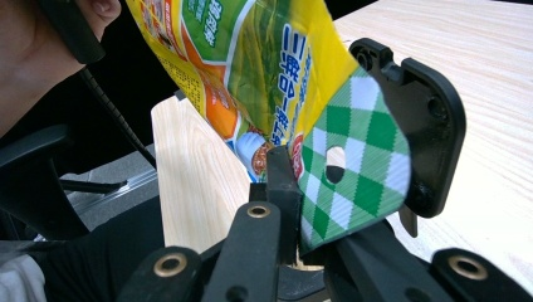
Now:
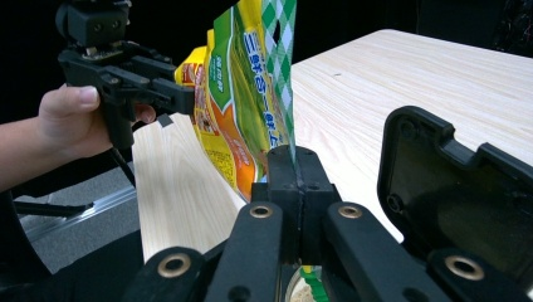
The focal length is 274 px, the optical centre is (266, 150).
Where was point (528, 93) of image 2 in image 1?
out of view
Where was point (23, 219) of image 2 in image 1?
[69, 195]
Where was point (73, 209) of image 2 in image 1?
[110, 186]
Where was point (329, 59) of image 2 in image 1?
[341, 27]
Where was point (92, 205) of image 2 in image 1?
[126, 183]
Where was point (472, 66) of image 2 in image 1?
[489, 21]
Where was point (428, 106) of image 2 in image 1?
[435, 65]
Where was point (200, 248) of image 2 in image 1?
[210, 200]
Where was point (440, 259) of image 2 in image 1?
on the gripper
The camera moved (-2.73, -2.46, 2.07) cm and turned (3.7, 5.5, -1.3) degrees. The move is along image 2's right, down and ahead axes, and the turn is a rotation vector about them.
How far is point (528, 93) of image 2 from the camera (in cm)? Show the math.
Same point in image 1: out of view, so can't triangulate
Depth by eye ≈ 35.0 cm
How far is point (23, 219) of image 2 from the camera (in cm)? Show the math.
Same point in image 1: (69, 195)
Lens distortion: small
Without the rotation = (69, 195) rotated by (-3.7, -5.5, 1.3) degrees = (22, 213)
Parallax in y = 213 - 219 = -6 px, too small to triangulate
Depth by eye ≈ 132.2 cm
